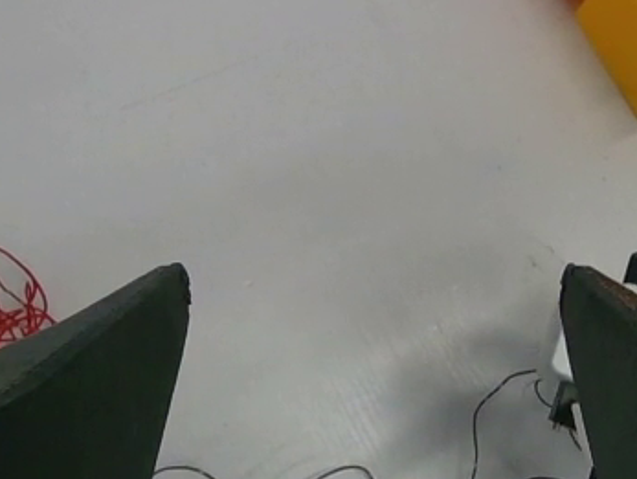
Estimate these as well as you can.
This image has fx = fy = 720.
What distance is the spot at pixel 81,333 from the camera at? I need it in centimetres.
Somewhere near 10.7 centimetres.

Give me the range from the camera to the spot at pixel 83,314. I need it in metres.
Approximately 0.117 metres.

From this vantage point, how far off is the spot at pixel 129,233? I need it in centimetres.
About 44.7 centimetres from the camera.

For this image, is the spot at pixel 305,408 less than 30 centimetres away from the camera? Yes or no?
no

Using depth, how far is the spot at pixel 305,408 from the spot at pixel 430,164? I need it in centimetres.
Around 17.8 centimetres.

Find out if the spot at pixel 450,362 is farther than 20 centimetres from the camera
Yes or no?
yes

